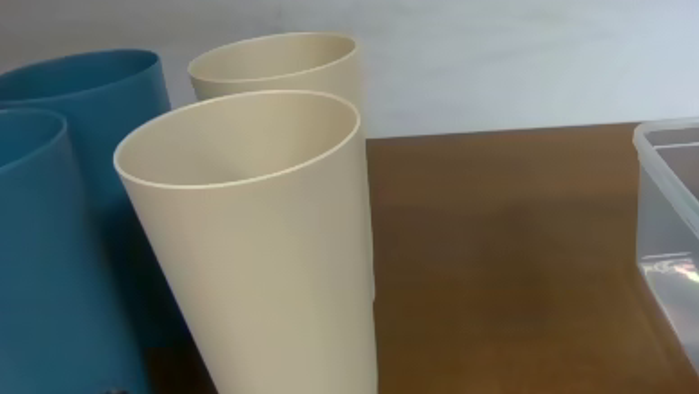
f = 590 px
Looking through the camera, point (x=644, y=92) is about 58.0 centimetres away.
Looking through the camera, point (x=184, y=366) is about 36.5 centimetres away.
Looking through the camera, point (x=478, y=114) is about 61.6 centimetres away.
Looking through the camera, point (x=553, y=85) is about 58.9 centimetres away.
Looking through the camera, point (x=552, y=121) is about 60.9 centimetres away.
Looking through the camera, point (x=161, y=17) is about 61.0 centimetres away.
